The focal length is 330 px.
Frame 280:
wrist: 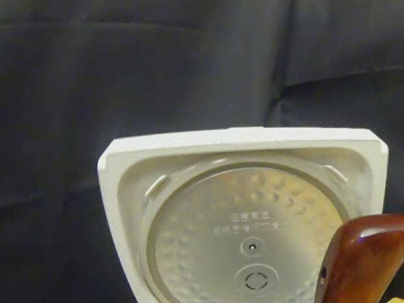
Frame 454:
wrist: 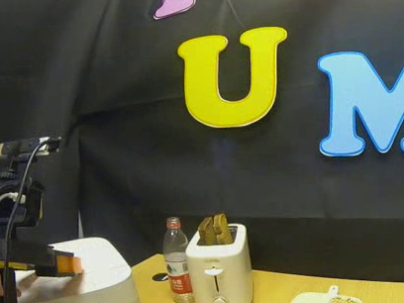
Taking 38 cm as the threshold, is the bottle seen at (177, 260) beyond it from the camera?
yes
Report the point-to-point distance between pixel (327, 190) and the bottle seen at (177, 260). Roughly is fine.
approx. 40 cm
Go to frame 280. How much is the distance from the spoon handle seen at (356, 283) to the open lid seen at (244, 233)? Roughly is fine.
approx. 17 cm
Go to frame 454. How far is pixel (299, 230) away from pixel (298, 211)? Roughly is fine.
approx. 6 cm
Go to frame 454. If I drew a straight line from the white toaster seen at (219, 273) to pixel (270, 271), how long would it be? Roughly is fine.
approx. 27 cm
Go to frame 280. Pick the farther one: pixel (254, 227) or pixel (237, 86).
pixel (237, 86)
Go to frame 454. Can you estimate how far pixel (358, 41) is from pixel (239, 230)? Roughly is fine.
approx. 60 cm
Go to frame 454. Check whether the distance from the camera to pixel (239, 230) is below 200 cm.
yes
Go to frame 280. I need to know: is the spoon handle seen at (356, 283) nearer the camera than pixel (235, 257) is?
yes
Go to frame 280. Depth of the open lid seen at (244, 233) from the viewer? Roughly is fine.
approx. 24 cm
